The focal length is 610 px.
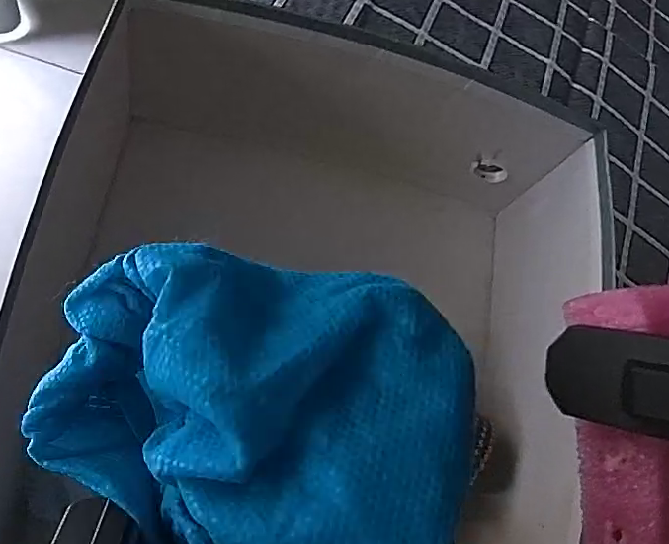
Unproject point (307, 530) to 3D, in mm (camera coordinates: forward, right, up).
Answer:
(66, -3, -30)

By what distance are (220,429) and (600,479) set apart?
0.278 ft

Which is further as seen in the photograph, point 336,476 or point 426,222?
point 426,222

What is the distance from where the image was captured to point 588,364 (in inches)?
4.37

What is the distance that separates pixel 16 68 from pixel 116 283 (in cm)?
95.2

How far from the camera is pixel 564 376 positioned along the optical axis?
11.6 centimetres

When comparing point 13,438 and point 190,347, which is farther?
point 13,438

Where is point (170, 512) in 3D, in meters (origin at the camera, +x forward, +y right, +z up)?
(0.082, -0.023, -0.035)

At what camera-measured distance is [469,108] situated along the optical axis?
244 millimetres

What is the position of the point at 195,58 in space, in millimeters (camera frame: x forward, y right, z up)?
(232, -55, 87)

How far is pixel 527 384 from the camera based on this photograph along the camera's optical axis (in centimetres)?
24.9

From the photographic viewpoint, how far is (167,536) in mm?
84

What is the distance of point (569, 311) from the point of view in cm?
12.5

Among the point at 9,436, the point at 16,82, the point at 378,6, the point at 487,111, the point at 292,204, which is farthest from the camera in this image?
the point at 16,82

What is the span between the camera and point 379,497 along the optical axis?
69mm

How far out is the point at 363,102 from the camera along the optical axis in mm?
251

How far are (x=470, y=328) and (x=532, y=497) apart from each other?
9.6 cm

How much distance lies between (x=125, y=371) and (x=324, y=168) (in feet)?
0.717

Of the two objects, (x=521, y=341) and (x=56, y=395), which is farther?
(x=521, y=341)

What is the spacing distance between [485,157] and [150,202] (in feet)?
0.509

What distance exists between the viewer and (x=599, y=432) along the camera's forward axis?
4.50 inches

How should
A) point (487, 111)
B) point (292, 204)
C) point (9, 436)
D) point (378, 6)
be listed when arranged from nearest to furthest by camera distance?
point (9, 436)
point (487, 111)
point (292, 204)
point (378, 6)

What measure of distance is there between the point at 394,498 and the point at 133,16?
7.98 inches
